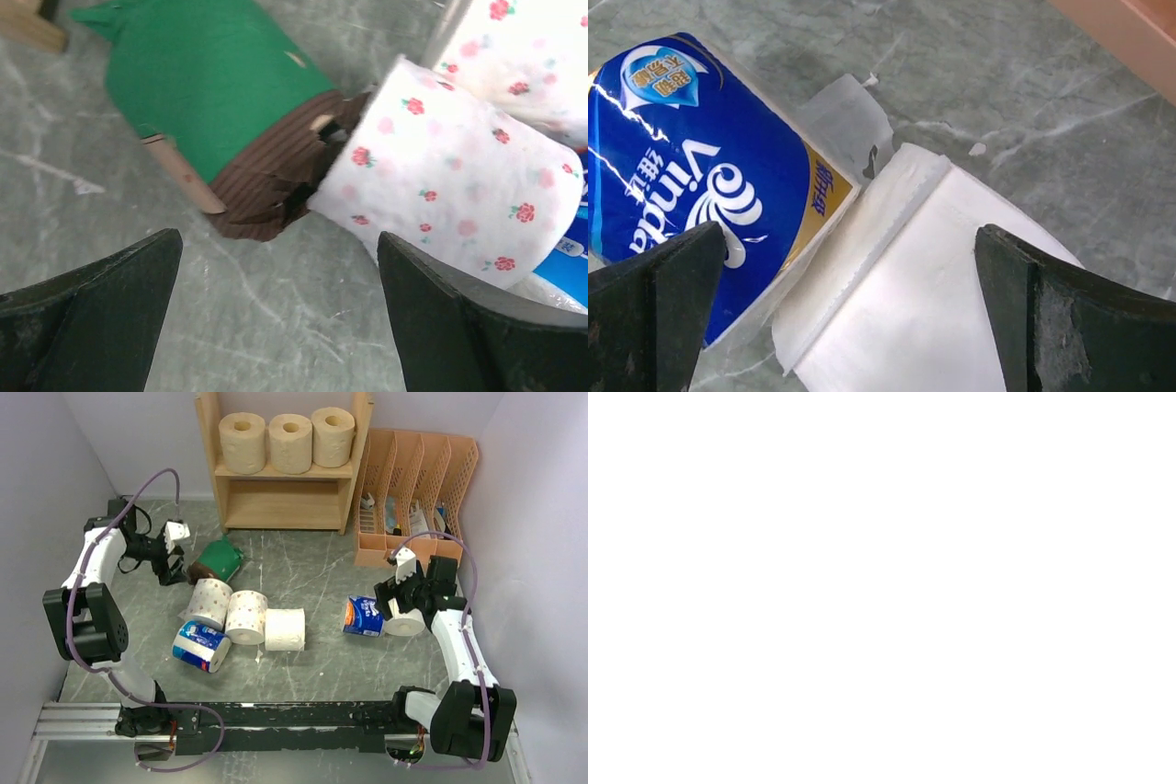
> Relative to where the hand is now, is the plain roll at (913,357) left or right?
That's right.
